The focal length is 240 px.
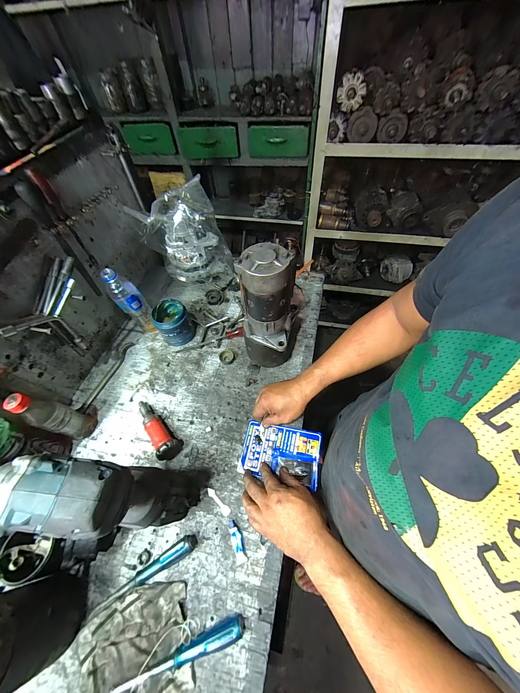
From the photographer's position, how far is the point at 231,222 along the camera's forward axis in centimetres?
158.4

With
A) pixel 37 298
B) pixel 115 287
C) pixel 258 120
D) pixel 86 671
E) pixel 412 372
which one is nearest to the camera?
pixel 412 372

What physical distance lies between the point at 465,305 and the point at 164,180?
1.634 meters

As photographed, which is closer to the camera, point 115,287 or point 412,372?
point 412,372

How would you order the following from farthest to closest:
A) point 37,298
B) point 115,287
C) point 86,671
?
point 115,287 → point 37,298 → point 86,671

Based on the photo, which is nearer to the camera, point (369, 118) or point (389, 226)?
point (369, 118)

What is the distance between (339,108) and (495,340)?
40.75 inches

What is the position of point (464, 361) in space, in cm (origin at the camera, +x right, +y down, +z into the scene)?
(17.3, 1.3, 20.3)

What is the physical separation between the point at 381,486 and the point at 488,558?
0.097 meters

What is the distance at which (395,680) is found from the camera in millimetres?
245

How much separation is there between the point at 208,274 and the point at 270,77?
43.58 inches

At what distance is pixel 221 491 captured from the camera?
489 mm

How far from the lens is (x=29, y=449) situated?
0.459m

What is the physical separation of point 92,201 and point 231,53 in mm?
1219

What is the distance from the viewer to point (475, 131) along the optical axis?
2.478 ft

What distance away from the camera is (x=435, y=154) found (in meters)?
0.836

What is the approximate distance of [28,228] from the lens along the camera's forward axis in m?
0.451

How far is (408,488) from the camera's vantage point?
8.94 inches

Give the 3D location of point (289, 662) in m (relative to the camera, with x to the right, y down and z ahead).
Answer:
(0.114, 1.209, 0.919)

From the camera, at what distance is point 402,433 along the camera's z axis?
0.249 m

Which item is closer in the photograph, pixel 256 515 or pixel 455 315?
pixel 455 315

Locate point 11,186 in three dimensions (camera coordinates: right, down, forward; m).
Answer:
(-0.425, -0.274, 0.411)

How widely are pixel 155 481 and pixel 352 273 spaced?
4.486ft
